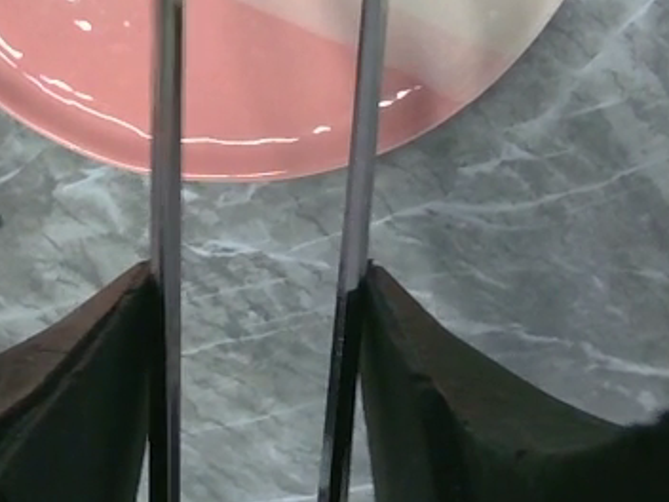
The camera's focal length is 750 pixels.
1. Say the depth of the spot at pixel column 293, row 25. Answer in mm. No need to be exact.
204
2. the camera and the spot at pixel column 637, row 40 less than 100 mm apart? Yes or no?
no
3. Where along the depth axis is the spot at pixel column 320, row 65, counting from the camera in mm? No need to be exact.
209
4. The spot at pixel column 113, row 90: more than 100 mm from the lens or not? Yes or no?
yes
5. From the spot at pixel column 48, row 113, how far is the spot at pixel column 293, row 25 in mm? No need to be exact.
77
